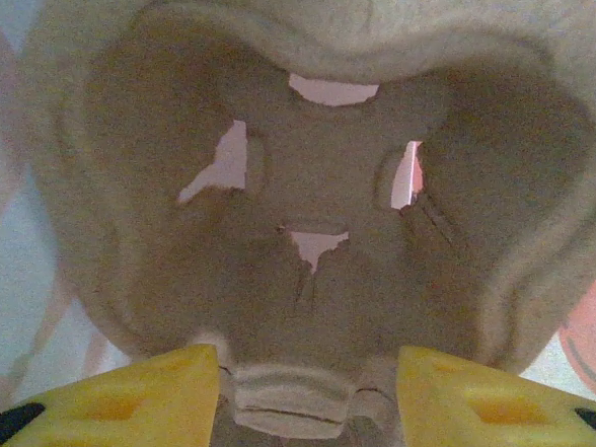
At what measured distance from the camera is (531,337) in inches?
3.18

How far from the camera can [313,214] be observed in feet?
0.408

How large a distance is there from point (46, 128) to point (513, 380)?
9.4 centimetres

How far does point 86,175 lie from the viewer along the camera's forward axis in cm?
7.4

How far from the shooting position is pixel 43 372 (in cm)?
18.5

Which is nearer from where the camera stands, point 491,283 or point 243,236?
point 491,283

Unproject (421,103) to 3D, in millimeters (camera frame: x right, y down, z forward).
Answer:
(33, -32, 106)

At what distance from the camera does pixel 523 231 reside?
0.246ft

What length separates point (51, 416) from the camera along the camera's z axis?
0.061m

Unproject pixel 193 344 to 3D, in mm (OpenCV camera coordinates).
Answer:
(-25, 28, 93)

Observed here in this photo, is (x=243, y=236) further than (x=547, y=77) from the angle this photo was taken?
Yes

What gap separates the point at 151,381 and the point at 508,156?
0.271ft

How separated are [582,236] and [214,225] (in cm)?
9.1

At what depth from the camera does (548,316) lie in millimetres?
77

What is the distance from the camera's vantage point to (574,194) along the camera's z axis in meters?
0.068

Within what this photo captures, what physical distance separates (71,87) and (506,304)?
9.2cm

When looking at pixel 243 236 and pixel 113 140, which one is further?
pixel 243 236
